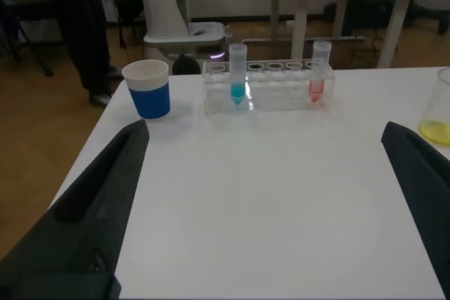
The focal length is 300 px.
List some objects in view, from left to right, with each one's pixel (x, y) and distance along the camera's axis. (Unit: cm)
1. blue and white paper cup: [147, 81], 48.0 cm
2. clear plastic test tube: [237, 52], 49.0 cm
3. clear plastic test tube: [321, 49], 50.2 cm

